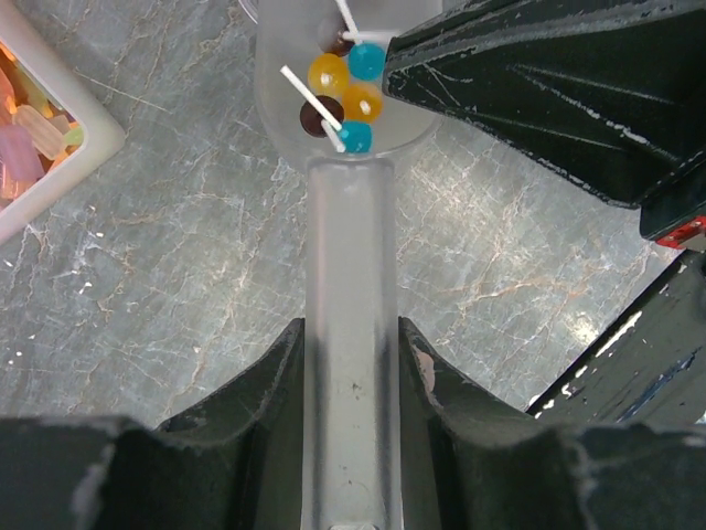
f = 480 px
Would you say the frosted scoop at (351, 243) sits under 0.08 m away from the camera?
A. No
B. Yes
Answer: A
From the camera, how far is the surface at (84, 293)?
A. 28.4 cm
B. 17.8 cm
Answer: A
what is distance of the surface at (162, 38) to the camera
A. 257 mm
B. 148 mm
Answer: A
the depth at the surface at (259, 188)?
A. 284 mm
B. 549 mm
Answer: A
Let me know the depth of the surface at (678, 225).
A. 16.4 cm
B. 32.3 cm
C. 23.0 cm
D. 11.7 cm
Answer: D
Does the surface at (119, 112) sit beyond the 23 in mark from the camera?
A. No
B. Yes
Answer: A
